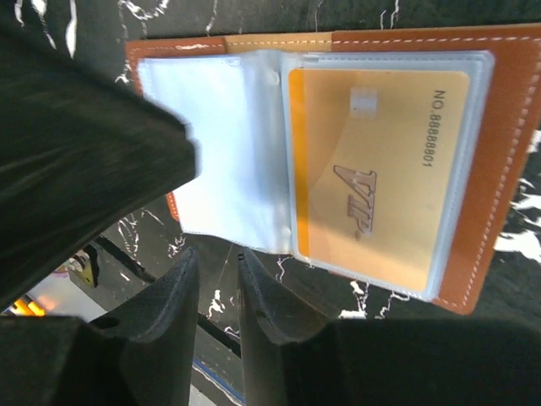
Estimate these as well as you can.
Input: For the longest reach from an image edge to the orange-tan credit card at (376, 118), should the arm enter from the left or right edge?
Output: left
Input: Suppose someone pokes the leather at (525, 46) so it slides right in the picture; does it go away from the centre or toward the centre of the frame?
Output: away from the centre
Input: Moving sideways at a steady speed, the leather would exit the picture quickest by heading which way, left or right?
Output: right
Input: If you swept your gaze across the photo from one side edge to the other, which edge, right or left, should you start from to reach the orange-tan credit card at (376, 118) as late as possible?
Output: left
